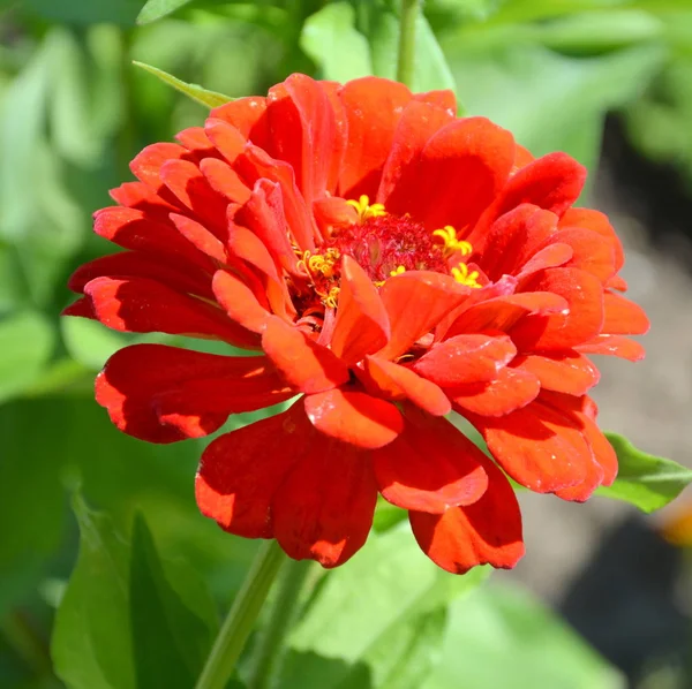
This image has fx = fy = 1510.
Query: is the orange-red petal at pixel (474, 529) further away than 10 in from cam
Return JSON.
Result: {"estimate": false}
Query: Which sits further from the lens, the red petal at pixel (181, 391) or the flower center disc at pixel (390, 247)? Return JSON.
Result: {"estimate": "flower center disc"}
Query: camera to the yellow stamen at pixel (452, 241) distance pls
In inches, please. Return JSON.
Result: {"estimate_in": 9.4}
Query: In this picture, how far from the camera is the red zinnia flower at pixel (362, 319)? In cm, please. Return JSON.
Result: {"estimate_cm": 20.1}
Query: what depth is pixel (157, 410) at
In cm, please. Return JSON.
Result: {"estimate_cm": 19.3}
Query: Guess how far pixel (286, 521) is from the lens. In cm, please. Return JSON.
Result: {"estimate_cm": 19.3}
